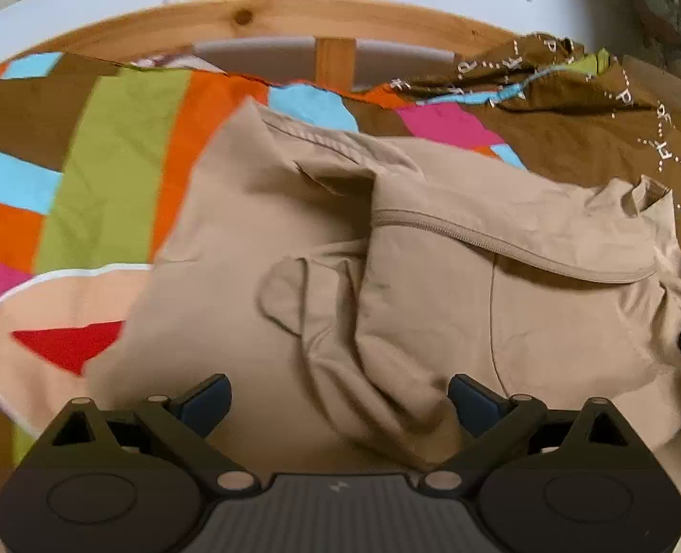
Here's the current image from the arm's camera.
Input: So how far away from us is pixel (608, 83) in this picture, in millimeters? No need to be exact. Answer in JSON.
Output: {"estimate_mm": 293}
Input: Which of pixel (265, 404) and pixel (631, 340) is at the front, depth-wise? Answer in JSON.
Output: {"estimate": "pixel (265, 404)"}
Input: Distance to pixel (582, 295) exceeds distance to pixel (245, 451) by how much, in millimeters? No need to be exact. Answer in JSON.
Output: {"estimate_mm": 43}
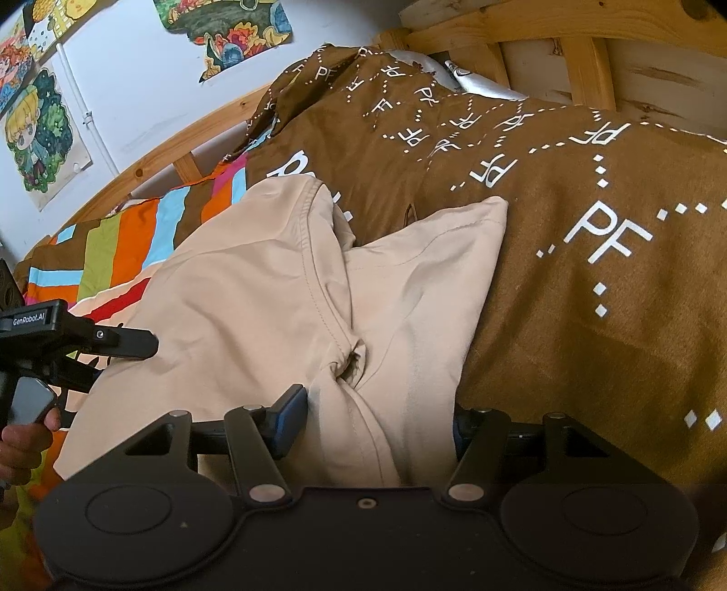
Input: So how far away from us is pixel (102, 466) in this picture, in millimeters? No need to be exact. Answer in JSON.
Output: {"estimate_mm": 51}
Input: Which of pixel (375, 165) and pixel (557, 264) is at the front, depth-wise? Answer in JSON.
Output: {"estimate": "pixel (557, 264)"}
Input: Distance to pixel (423, 96) exceeds distance to pixel (430, 207) by how much, in millimeters? No need to be exact. Answer in JSON.
Output: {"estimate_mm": 121}
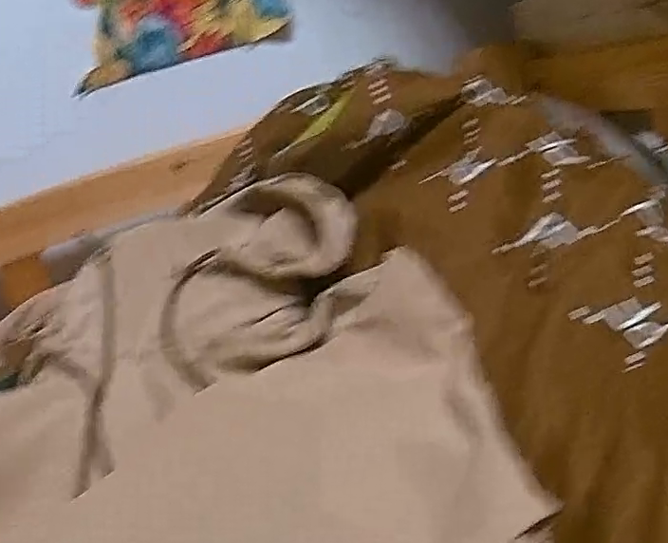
Input: So how far away from us is pixel (137, 502) in this picture, in millimeters? No need to be exact. Answer in JSON.
Output: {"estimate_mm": 358}
Input: Which of pixel (470, 215) and pixel (28, 539) is at the front, depth-wise? Answer in JSON.
Output: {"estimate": "pixel (28, 539)"}
